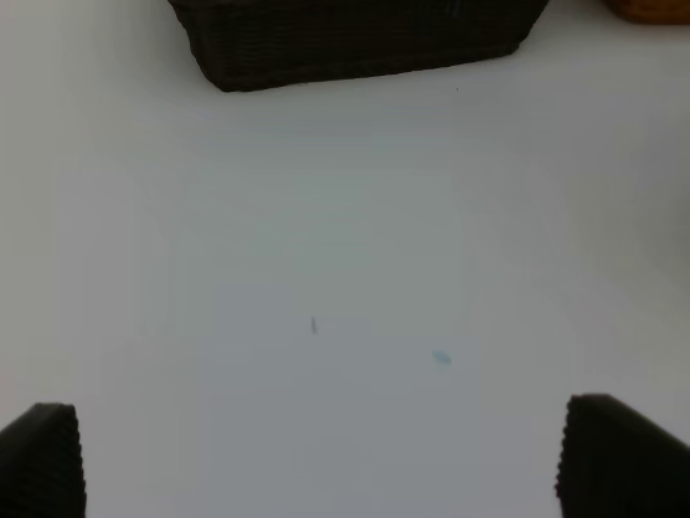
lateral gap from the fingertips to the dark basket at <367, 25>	4.3 centimetres right
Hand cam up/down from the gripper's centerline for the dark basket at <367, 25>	Up
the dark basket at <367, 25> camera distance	48.5 centimetres
